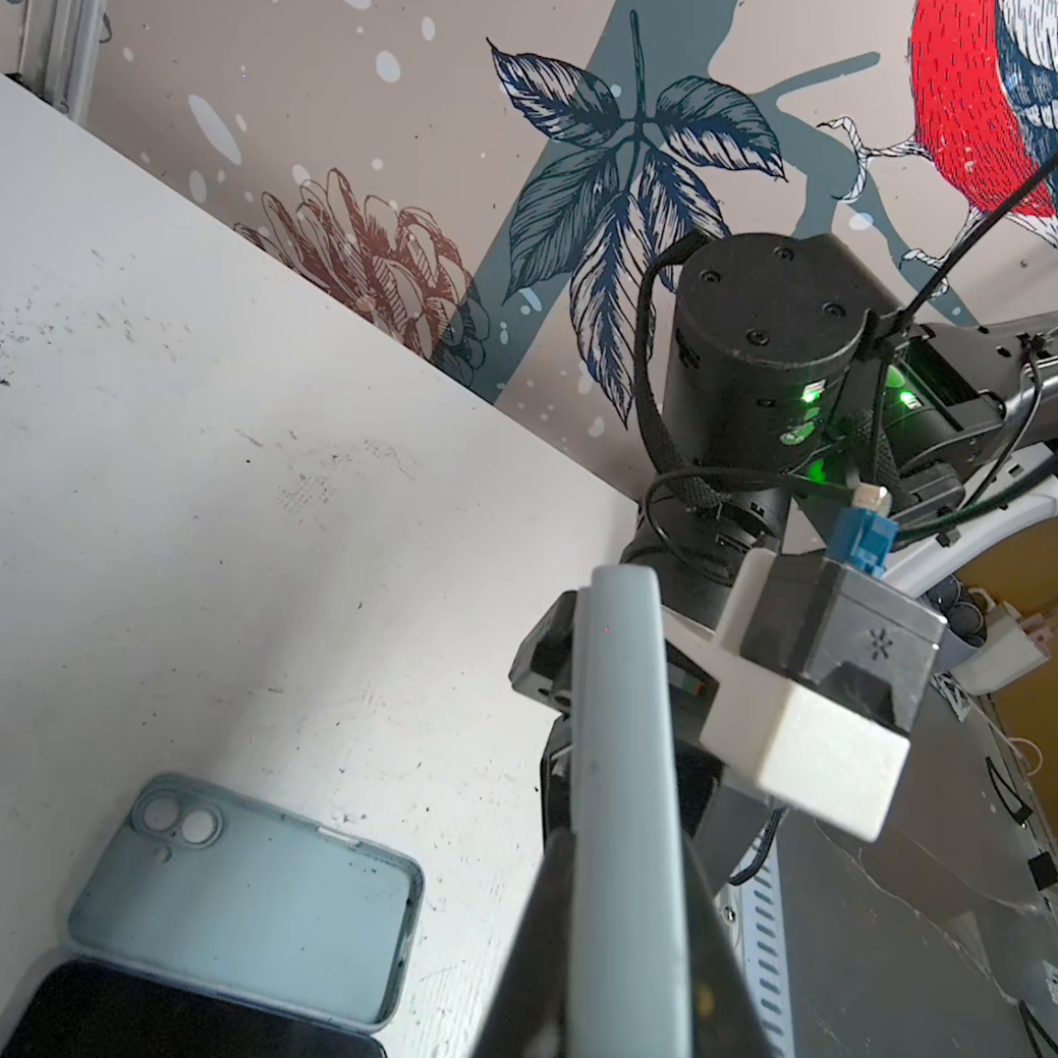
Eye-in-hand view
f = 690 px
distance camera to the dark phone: 0.27 m
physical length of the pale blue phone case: 0.15 m
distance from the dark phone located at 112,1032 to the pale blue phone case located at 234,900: 0.06 m
